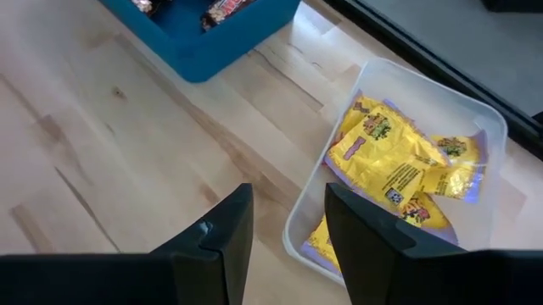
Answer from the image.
Is the blue tray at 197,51 higher or lower than the gripper's aim point in the wrist camera, and by what distance? Answer: 52 millimetres up
If I wanted my jaws lined up with the blue tray, how far would I slide sideways? Answer: 75 millimetres to the left
Which direction and how far sideways to align the fingertips with the yellow packet at 453,182? Answer: 133 millimetres to the right
